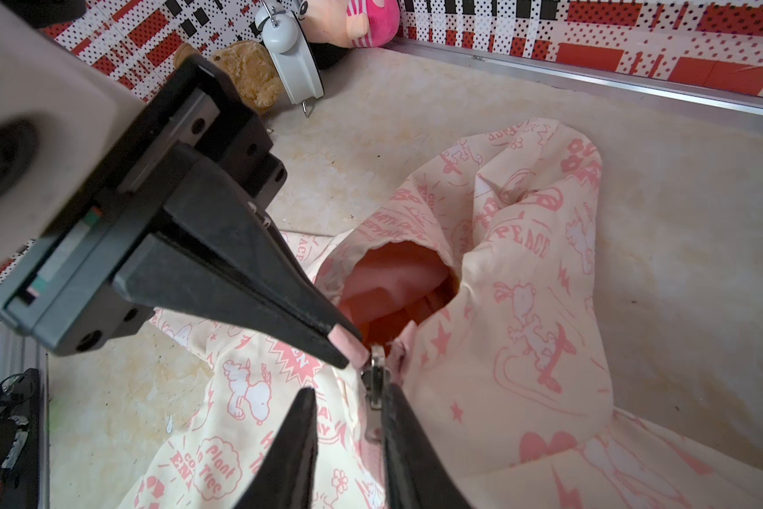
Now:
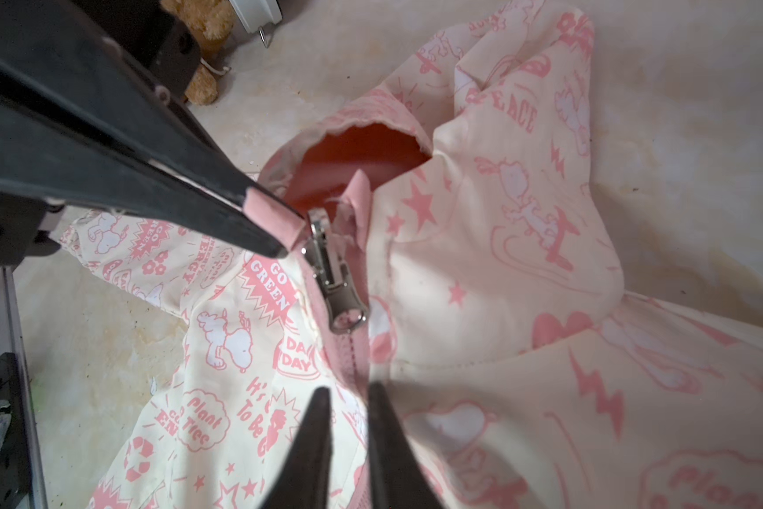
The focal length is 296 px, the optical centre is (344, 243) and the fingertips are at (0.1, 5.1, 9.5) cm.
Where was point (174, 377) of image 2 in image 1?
[193, 419]
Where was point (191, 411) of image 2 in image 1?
[209, 458]
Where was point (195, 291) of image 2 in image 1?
[222, 337]
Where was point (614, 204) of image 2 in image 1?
[614, 312]
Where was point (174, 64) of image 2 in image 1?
[271, 189]
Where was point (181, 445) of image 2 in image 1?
[196, 492]
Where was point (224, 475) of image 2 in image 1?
out of view
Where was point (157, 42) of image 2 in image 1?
[263, 178]
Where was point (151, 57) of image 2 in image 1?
[257, 188]
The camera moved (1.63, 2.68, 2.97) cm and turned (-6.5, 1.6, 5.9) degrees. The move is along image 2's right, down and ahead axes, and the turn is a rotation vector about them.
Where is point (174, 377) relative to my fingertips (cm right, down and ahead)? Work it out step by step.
Same point in image 1: (193, 419)
Lens distortion: small
Without the rotation = (193, 419) rotated by (6.5, -1.6, -5.9) degrees = (208, 392)
Parallax in x = 208 − 174 = 34 px
Pixels from centre = 208 − 344 = -136 px
Depth = (focal length × move right − pixels from centre × move ahead) ÷ parallax = (296 × 1.63 − (-136) × 2.97) ÷ 34 = (482.48 − (-403.92)) ÷ 34 = 886.4 ÷ 34 = 26.1 cm
Right of the camera ≈ -15.1 cm
Down from the camera ≈ 11.0 cm
From the fingertips = (right, down, depth) − fingertips = (-15.1, 11.0, 26.1) − (0.1, 5.1, 9.5) = (-15.2, 5.9, 16.6) cm
Between the fingers? no
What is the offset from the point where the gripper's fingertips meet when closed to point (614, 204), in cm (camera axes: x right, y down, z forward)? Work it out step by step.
Same point in image 1: (614, 312)
Lens distortion: small, but non-square pixels can throw off triangulation
Estimated depth ≈ 19.9 cm
Right of the camera = (x − centre x) × depth ÷ focal length = (614 − 344) × 19.9 ÷ 296 = 18.2 cm
Down from the camera = (y − centre y) × depth ÷ focal length = (204 − 243) × 19.9 ÷ 296 = -2.6 cm
From the fingertips = (right, down, depth) − fingertips = (18.2, -2.6, 19.9) − (0.1, 5.1, 9.5) = (18.1, -7.7, 10.4) cm
Between the fingers? no
